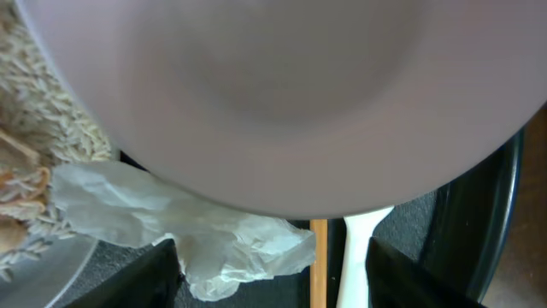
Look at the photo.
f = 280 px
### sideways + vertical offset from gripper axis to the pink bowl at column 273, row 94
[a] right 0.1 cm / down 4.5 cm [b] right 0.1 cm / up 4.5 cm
b

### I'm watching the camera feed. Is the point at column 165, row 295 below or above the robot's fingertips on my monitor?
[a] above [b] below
b

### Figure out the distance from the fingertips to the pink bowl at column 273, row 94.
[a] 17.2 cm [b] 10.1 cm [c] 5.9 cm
c

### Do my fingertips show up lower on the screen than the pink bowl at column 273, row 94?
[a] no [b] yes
b

